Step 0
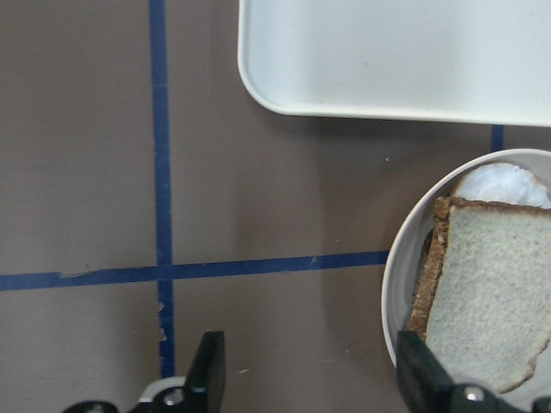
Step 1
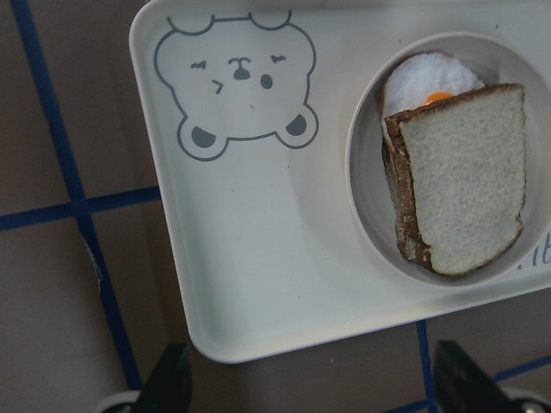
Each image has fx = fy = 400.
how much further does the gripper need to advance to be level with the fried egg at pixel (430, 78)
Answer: 13.6 centimeters
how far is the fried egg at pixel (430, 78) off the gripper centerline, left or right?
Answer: right: 9.3 centimeters
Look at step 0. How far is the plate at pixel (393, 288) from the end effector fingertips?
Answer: 13.3 centimeters
